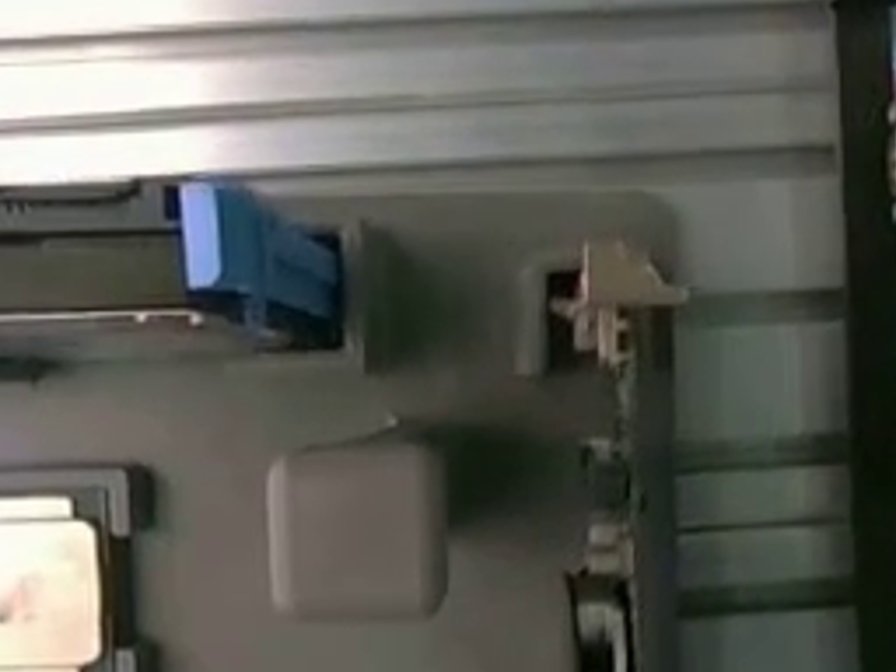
The real width of the grey block @ (x=358, y=509) is roughly 3.0 centimetres.
The estimated depth of the grey block @ (x=358, y=509) from the camera is 23.1 centimetres.
